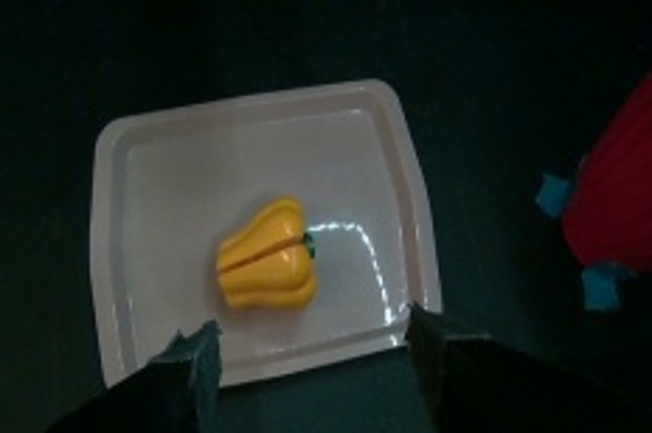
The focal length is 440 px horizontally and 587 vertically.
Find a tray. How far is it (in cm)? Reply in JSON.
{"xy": [170, 184], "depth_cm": 30.8}
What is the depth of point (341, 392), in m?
0.28
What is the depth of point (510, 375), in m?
0.10
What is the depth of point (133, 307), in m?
0.28
